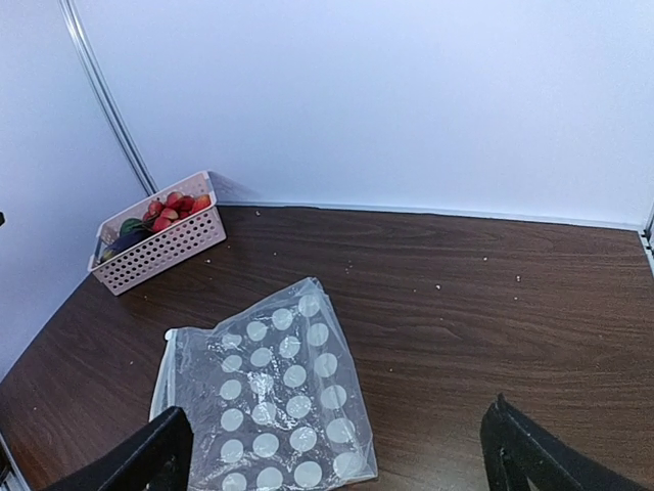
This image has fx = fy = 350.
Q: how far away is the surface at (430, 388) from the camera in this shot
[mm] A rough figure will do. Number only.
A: 341
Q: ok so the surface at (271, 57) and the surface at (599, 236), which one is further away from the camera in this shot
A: surface at (271, 57)
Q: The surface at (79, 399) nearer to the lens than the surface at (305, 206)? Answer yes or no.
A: Yes
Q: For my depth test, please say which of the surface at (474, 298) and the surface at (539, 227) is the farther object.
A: surface at (539, 227)
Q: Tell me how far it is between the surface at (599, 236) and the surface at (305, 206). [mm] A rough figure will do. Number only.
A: 540
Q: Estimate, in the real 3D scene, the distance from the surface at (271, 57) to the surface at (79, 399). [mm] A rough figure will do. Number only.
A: 658
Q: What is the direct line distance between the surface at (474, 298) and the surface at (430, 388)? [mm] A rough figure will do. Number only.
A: 138
